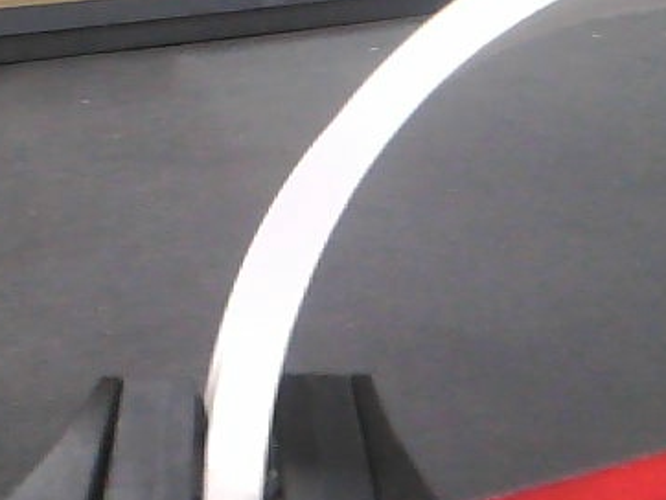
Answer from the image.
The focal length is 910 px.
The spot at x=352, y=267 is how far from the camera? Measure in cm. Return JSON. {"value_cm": 75.6}
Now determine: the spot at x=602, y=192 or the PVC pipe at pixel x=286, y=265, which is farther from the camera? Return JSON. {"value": "spot at x=602, y=192"}
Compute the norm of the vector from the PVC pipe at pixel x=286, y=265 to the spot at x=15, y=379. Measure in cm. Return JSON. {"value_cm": 52.4}
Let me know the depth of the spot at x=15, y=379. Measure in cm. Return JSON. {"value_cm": 62.4}
